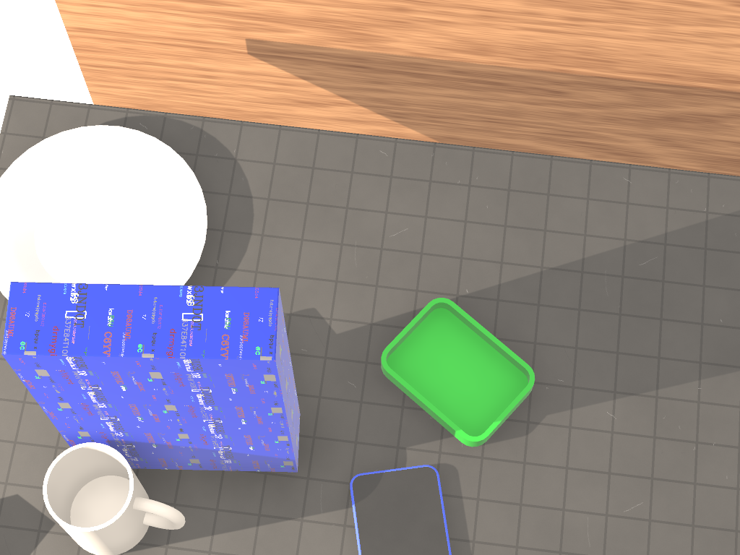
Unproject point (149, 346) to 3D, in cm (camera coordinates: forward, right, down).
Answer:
(95.2, -14.3, 4.5)

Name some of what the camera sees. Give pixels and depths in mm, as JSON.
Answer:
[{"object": "box", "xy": [160, 371], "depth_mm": 977}, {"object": "mug", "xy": [98, 496], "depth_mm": 1214}]

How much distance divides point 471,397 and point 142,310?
379 mm

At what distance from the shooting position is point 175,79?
1634mm

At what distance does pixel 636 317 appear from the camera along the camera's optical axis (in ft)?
4.185

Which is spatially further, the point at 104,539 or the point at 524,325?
the point at 524,325

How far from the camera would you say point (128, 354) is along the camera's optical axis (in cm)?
95.0

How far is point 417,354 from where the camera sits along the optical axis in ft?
4.135

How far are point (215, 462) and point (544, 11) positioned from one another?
0.546m

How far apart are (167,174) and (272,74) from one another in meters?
0.320

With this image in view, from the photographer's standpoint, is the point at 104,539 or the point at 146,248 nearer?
the point at 104,539

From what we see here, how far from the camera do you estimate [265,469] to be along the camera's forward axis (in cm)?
121.8

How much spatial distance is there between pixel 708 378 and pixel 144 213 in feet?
1.690

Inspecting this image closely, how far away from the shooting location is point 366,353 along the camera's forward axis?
4.148ft

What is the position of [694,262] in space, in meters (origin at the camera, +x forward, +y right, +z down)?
(1.294, 0.286, -0.013)

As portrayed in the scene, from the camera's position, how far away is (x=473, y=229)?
1.307 meters

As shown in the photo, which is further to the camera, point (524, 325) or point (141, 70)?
point (141, 70)

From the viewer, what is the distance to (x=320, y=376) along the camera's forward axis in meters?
1.256
